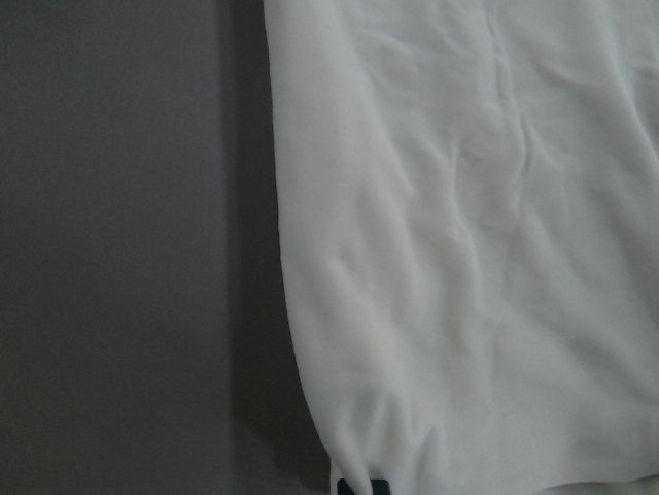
Of the spot at pixel (16, 354) and the spot at pixel (476, 470), the camera is closer to the spot at pixel (16, 354).
The distance between the lens and the spot at pixel (246, 353) is 6 inches.
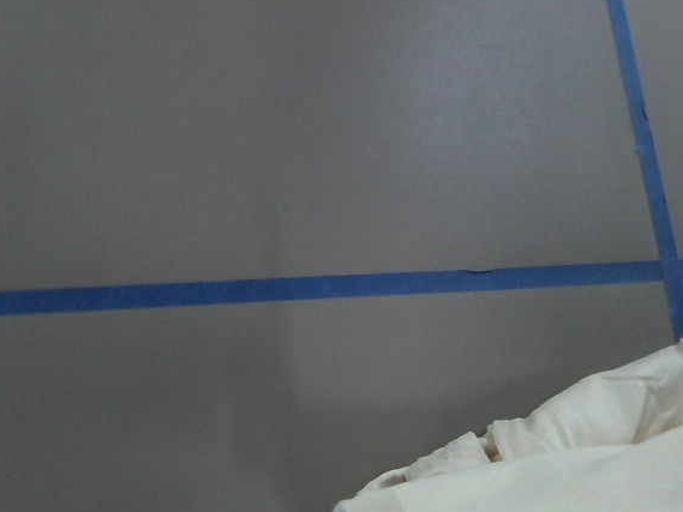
Of the spot at pixel (463, 91) and the spot at pixel (52, 409), the camera is closer to the spot at pixel (52, 409).
The distance between the lens and the spot at pixel (120, 240) is 10 inches.
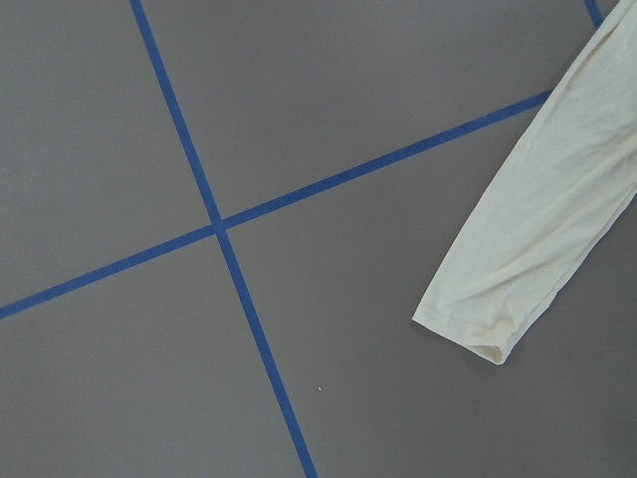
The distance between the lens and the spot at pixel (239, 90) is 17 inches.
